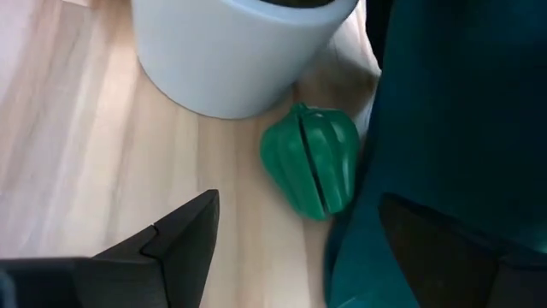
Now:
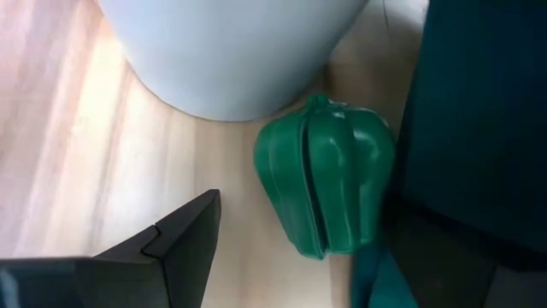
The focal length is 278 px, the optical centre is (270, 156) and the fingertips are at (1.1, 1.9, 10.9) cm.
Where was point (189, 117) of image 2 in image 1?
[192, 113]
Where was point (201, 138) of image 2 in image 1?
[202, 132]
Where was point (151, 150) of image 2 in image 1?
[161, 143]
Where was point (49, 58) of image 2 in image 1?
[73, 57]
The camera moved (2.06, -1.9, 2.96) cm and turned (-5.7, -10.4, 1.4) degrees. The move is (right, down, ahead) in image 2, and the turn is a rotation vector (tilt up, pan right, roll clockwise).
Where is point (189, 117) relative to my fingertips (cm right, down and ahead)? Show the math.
In image 1: (192, 113)
Lens distortion: small
Corrected for the turn = (192, 113) rotated by (5.7, 10.4, -1.4) degrees = (242, 87)
Shift in x = 242 - 189 = 53 px
Pixels from centre = 242 - 270 = -28 px
Depth = (focal length * move right - pixels from centre * move ahead) / shift = (278 * 2.06 - (-28) * 2.96) / 53 = (572.68 - (-82.88)) / 53 = 655.56 / 53 = 12.4 cm
Right of the camera = (x - centre x) * depth / focal length = (189 - 270) * 12.4 / 278 = -3.6 cm
Down from the camera = (y - centre y) * depth / focal length = (117 - 156) * 12.4 / 278 = -1.7 cm
Offset = (right, down, depth) - fingertips = (-3.6, -1.7, 12.4) - (1.1, 1.9, 10.9) = (-4.7, -3.6, 1.5) cm
Is that point where the fingertips would close? no
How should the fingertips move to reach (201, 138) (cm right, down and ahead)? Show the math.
In image 1: (202, 132)
Lens distortion: small
Corrected for the turn = (202, 132) rotated by (5.7, 10.4, -1.4) degrees = (252, 106)
Shift in x = 252 - 201 = 51 px
Pixels from centre = 252 - 270 = -18 px
Depth = (focal length * move right - pixels from centre * move ahead) / shift = (278 * 2.06 - (-18) * 2.96) / 51 = (572.68 - (-53.28)) / 51 = 625.96 / 51 = 12.3 cm
Right of the camera = (x - centre x) * depth / focal length = (201 - 270) * 12.3 / 278 = -3.1 cm
Down from the camera = (y - centre y) * depth / focal length = (138 - 156) * 12.3 / 278 = -0.8 cm
Offset = (right, down, depth) - fingertips = (-3.1, -0.8, 12.3) - (1.1, 1.9, 10.9) = (-4.2, -2.7, 1.4) cm
Is that point where the fingertips would close? no
